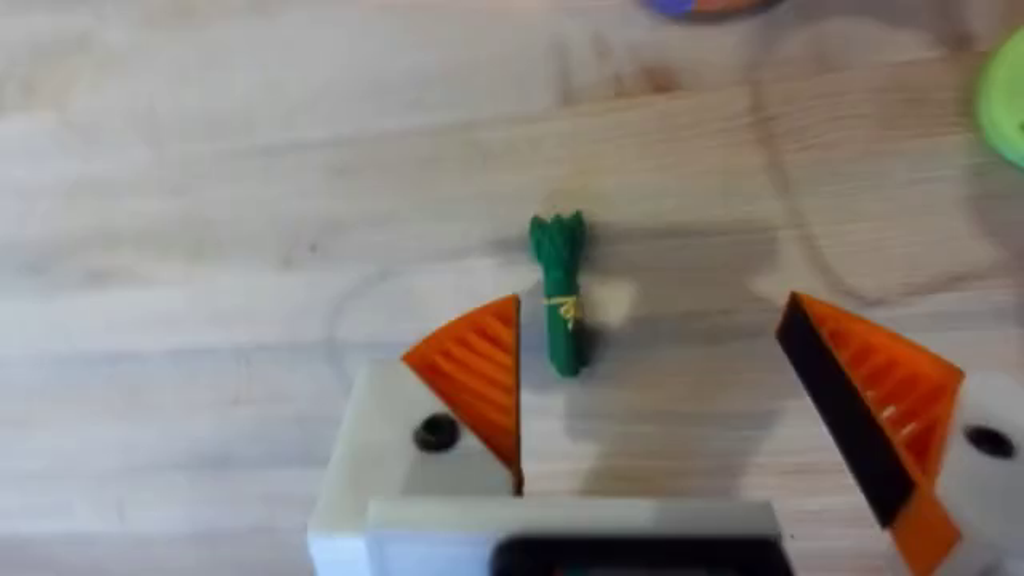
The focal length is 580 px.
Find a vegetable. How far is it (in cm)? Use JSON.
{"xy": [559, 293], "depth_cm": 35.2}
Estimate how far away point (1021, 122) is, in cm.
31.6
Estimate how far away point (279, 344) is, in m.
0.404
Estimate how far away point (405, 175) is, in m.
0.387
